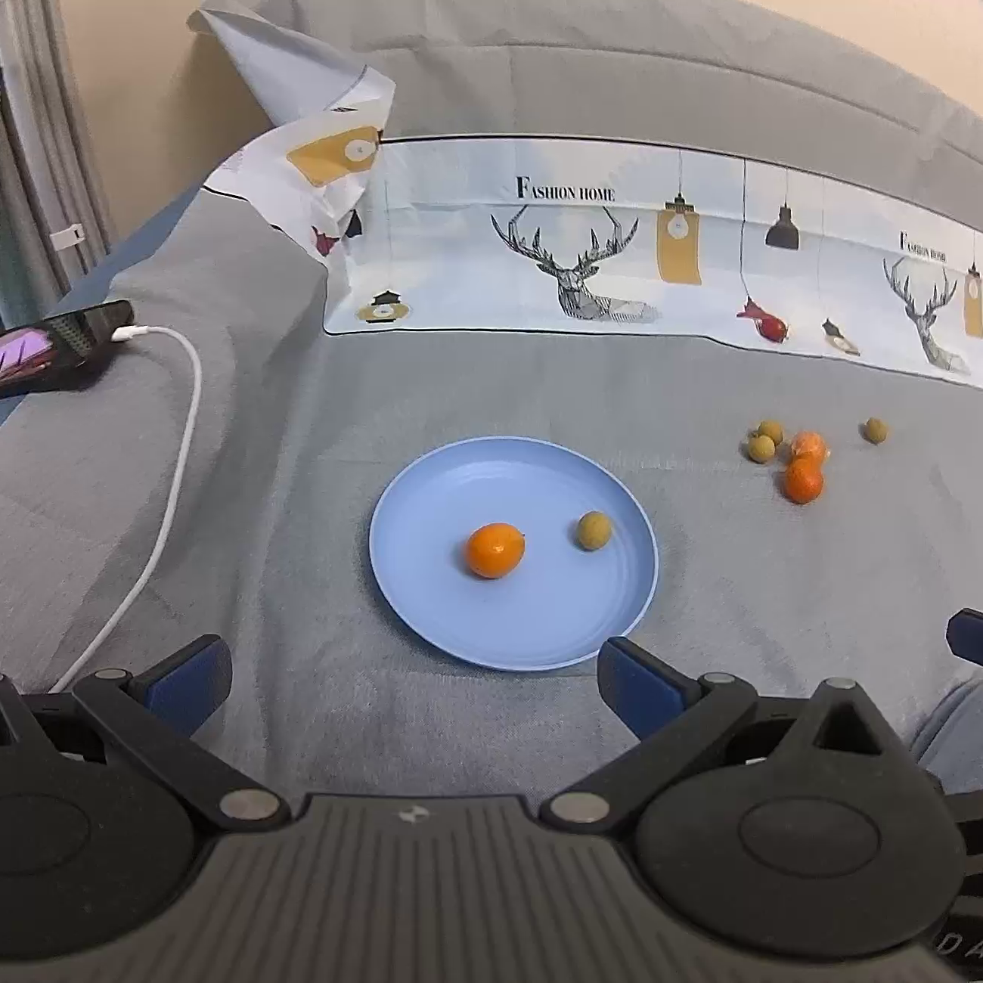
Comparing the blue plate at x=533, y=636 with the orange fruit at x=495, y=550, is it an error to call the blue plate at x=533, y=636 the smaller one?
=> yes
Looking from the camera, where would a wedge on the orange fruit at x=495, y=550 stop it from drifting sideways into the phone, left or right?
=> left
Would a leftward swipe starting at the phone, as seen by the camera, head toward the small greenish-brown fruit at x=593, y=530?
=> no
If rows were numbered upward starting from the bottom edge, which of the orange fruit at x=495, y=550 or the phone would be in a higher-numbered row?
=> the phone
